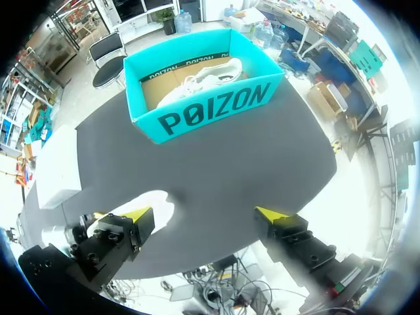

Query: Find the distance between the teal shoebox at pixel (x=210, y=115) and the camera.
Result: 0.363 m
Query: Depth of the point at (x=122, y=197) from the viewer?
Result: 0.373 m
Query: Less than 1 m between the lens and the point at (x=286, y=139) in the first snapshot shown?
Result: yep
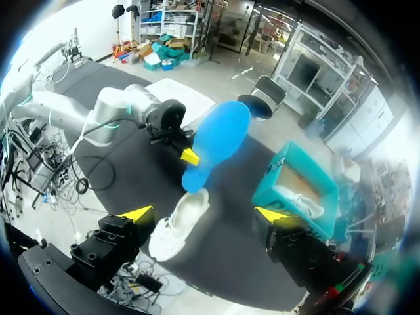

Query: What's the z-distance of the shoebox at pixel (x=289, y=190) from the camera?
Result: 0.491 m
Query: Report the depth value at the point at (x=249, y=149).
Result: 0.656 m
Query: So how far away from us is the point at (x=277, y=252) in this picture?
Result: 0.063 m
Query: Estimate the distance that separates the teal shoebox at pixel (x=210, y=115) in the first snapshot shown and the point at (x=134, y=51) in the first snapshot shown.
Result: 2.373 m
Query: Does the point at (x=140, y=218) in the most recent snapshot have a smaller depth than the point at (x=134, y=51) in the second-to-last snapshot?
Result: yep
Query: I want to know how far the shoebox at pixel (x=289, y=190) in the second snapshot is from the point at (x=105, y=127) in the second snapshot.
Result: 0.687 m
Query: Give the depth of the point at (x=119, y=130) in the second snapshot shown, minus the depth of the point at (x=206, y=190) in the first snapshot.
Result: 0.215 m
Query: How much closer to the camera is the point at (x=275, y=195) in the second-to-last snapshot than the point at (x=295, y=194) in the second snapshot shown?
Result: 0.095 m
